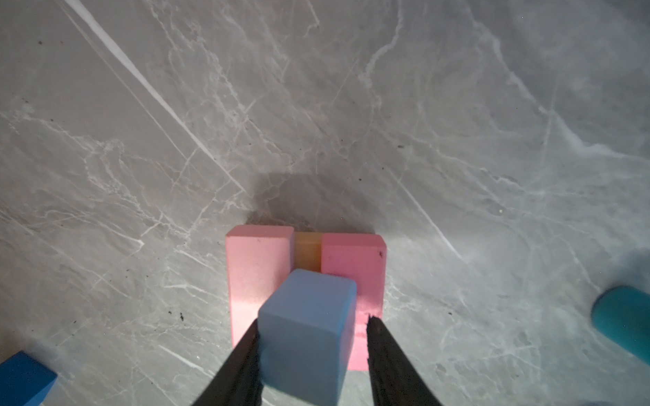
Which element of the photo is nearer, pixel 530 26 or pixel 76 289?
pixel 530 26

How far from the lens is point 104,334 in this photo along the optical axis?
14.8cm

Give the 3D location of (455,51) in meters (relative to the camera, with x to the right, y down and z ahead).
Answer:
(0.062, -0.068, 0.112)

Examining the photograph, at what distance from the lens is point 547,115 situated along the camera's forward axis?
0.118 metres

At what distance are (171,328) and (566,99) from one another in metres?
0.249

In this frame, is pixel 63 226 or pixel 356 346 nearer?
pixel 356 346

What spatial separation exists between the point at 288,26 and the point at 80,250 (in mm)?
170

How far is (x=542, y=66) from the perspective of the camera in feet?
0.371

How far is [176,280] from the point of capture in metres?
0.139

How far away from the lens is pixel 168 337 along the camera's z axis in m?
0.148

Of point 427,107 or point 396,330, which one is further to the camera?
point 396,330

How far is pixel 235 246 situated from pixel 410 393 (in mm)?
80

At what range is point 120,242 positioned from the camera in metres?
0.134

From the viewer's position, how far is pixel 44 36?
111mm

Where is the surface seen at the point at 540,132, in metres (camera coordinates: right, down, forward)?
(0.107, -0.033, 0.119)

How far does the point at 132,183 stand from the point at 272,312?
0.367 ft

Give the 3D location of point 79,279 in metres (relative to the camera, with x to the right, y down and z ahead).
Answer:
(-0.153, 0.045, 0.140)

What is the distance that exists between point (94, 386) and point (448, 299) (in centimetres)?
24.1

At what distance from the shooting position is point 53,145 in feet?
0.402

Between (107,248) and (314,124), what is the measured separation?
0.464ft

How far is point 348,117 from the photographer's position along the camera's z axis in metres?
0.118
